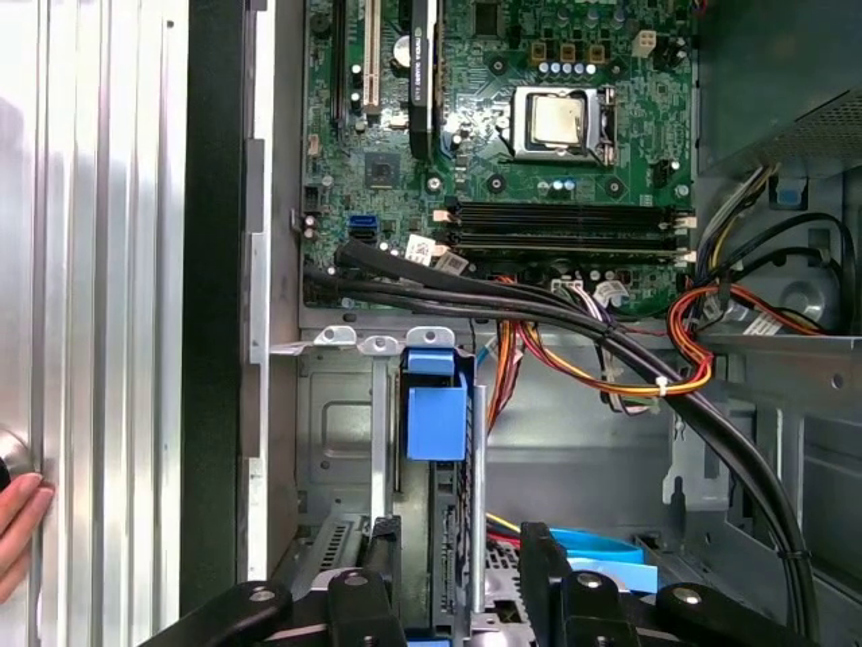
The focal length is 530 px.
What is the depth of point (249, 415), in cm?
17.8
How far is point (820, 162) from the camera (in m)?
0.316
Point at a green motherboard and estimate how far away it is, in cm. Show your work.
Pixel: (587, 80)
Edge pixels: (306, 152), (690, 157)
Span in pixels = √((690 − 306)² + (157 − 152)²) = 384 px
Physical span ≈ 24.2 cm
Distance = focal length × physical span ÷ span in pixels = 530 × 24.2 ÷ 384 = 33.4 cm
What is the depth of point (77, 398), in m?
0.344
